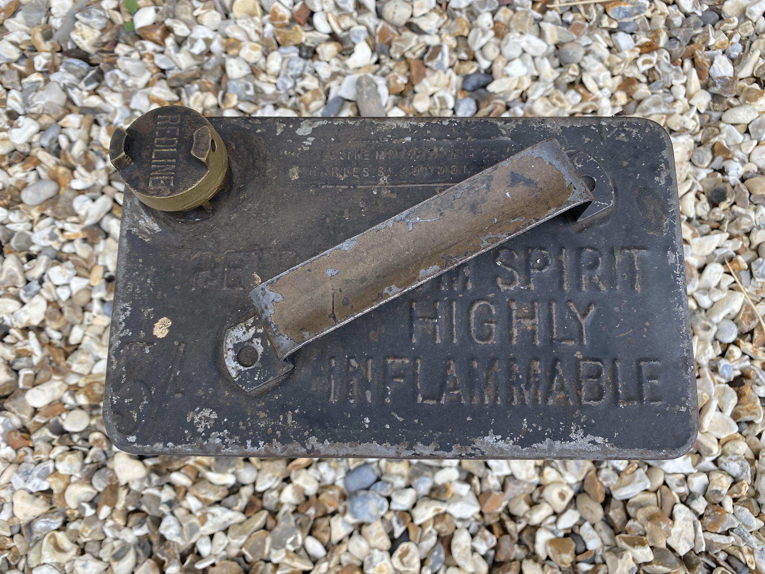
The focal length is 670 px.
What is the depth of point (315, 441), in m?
0.284
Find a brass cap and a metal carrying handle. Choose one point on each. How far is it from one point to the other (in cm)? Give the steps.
Brass cap: pixel (170, 157), depth: about 27.6 cm
Metal carrying handle: pixel (398, 258), depth: about 26.6 cm
Gap in the image plane: about 10.3 cm
Depth gap = 27.6 - 26.6 = 1.0 cm
Total distance = sqrt(gap in the image plane^2 + depth gap^2) = sqrt(10.3^2 + 1.0^2) = 10.3 cm
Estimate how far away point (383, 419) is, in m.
0.286
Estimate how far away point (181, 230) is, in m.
0.298
